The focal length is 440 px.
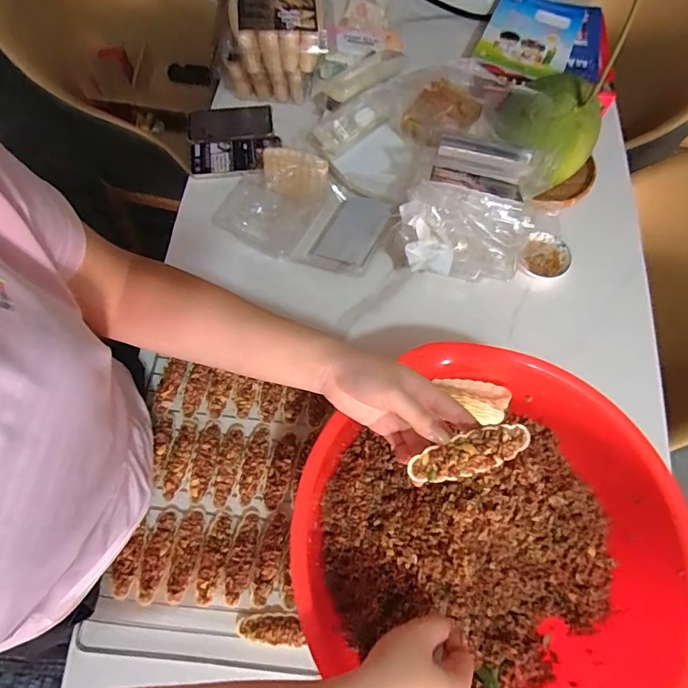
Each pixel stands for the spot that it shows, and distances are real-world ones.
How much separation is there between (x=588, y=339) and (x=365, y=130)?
52.9 centimetres

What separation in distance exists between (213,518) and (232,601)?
0.10 meters

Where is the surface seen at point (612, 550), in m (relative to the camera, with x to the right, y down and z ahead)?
(0.308, 0.238, 0.504)

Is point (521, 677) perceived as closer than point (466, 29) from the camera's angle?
Yes

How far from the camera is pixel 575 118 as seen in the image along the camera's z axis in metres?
0.66

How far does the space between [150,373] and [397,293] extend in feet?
1.33

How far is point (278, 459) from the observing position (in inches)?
23.00

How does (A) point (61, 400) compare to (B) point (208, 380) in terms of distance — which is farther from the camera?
(B) point (208, 380)

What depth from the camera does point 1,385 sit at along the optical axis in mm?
234

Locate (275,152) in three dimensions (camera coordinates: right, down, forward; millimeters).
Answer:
(-117, -325, 743)

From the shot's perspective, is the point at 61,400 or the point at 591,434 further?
the point at 591,434

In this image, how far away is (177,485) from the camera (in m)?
0.58

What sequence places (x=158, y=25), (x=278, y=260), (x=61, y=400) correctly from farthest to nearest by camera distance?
(x=158, y=25) > (x=278, y=260) > (x=61, y=400)

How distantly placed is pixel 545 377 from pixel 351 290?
35.2 centimetres

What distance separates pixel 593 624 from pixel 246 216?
73.8 centimetres

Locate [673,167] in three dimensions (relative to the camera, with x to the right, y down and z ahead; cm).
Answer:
(64.1, -34.3, 85.3)

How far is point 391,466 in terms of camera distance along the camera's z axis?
0.49 metres

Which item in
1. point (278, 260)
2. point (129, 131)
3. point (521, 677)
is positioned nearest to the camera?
point (521, 677)

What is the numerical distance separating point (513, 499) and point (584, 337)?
15.55 inches

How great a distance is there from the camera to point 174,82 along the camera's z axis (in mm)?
1318

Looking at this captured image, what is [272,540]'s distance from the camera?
0.55m

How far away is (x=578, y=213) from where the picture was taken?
0.78 meters

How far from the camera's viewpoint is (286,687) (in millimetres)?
330
